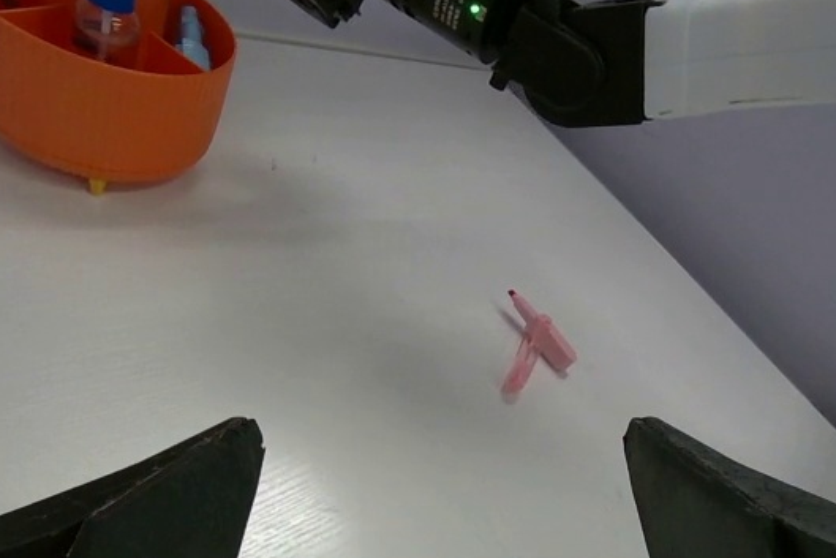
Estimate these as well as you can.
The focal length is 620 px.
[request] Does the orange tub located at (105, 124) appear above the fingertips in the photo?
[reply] Yes.
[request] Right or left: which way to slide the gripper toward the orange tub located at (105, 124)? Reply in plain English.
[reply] Looks like left.
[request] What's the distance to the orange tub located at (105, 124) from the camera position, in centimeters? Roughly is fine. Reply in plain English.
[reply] 35 centimeters, roughly.
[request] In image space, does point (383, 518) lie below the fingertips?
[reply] Yes.
